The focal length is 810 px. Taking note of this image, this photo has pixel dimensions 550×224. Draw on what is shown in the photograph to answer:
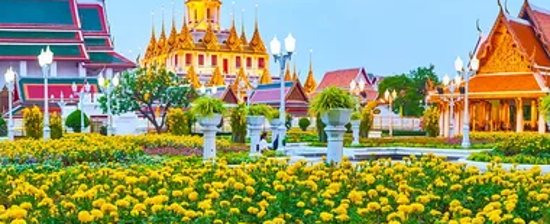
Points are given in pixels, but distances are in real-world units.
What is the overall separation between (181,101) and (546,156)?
23329mm

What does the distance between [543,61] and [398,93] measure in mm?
26683

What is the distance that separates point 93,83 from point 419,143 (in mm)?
27830

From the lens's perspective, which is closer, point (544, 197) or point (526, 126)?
point (544, 197)

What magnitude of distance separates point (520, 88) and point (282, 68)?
714 inches

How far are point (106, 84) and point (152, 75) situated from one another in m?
2.36

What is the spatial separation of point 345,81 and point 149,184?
64.1 m

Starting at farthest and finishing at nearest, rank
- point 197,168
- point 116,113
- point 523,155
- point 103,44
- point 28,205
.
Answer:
point 103,44, point 116,113, point 523,155, point 197,168, point 28,205

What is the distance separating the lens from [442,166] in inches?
410

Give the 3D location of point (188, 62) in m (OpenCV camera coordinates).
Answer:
(-8.27, -4.73, 77.33)

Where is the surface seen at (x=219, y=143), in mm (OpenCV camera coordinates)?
(-1560, 891, 22544)

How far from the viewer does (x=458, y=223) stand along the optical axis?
632 cm

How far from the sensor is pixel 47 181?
890 centimetres

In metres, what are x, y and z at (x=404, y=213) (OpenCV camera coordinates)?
(1.06, 0.83, 6.63)

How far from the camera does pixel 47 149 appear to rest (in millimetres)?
16048

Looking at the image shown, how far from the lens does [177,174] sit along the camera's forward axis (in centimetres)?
926

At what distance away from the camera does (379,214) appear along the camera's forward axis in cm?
725

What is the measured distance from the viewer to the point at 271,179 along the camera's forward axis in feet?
28.8

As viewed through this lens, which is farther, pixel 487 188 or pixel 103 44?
pixel 103 44

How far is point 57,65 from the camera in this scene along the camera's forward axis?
53.5 metres

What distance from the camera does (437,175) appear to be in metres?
9.66

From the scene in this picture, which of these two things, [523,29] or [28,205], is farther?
[523,29]

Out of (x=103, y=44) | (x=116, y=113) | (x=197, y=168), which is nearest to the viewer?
(x=197, y=168)
